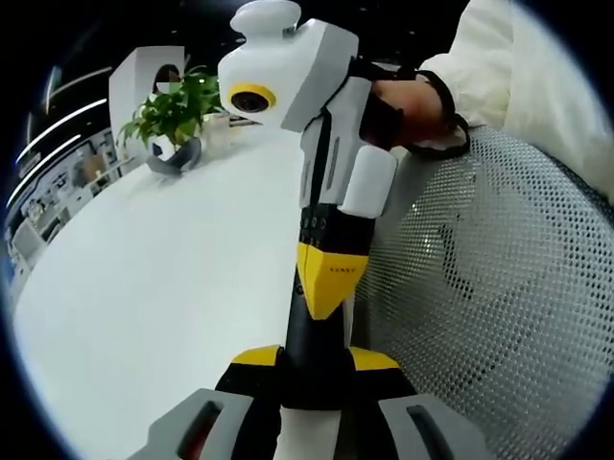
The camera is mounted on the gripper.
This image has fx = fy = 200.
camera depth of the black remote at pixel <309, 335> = 103 millimetres
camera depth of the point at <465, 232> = 117 millimetres
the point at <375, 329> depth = 157 millimetres
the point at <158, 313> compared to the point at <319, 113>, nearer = the point at <319, 113>
